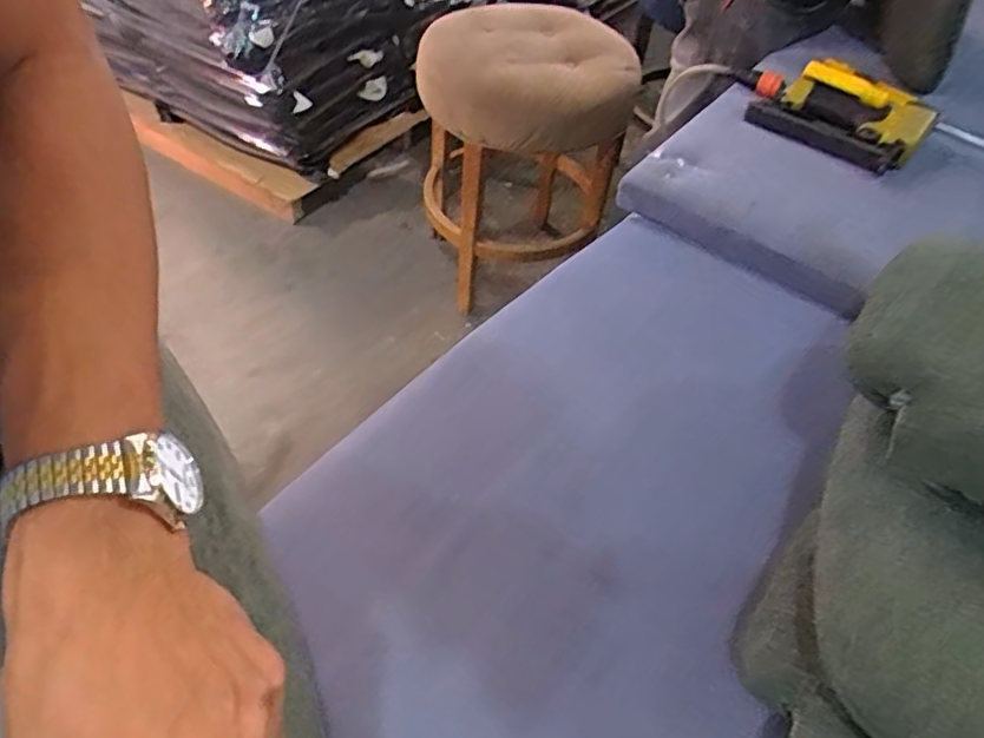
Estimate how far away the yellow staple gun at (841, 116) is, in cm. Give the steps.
Edge pixels: (752, 73), (922, 141)
Actual size: about 22.4 cm
Apparent size = sqrt((922 - 752)^2 + (141 - 73)^2) = 183 px
Focal length: about 690 px
Depth = focal length * actual size / apparent size = 690 * 22.4 / 183 = 84.5 cm
